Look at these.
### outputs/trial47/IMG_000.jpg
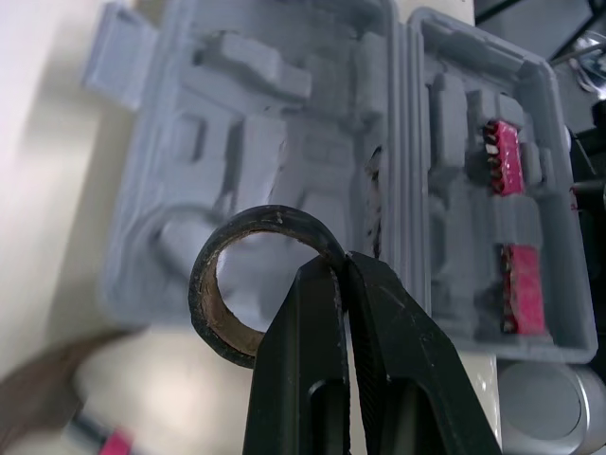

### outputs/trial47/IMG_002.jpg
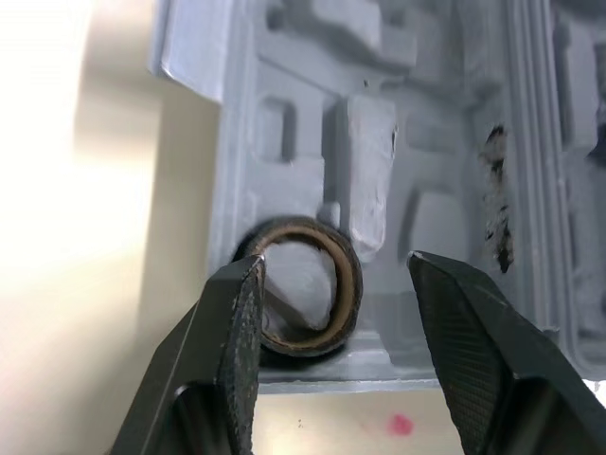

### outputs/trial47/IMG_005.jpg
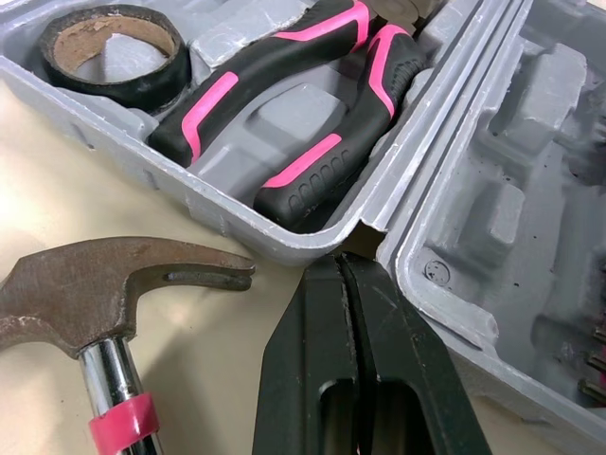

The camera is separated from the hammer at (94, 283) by 8.3 cm.
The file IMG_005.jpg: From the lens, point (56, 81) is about 11.0 cm away.
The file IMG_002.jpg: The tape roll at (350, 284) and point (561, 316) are 8.4 cm apart.
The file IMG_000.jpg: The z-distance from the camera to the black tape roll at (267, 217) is 8.3 cm.
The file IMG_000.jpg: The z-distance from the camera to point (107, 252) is 13.1 cm.
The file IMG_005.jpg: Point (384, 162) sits 10.3 cm from the camera.
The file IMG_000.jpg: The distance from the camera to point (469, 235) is 19.7 cm.
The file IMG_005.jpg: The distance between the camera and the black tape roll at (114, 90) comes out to 10.7 cm.
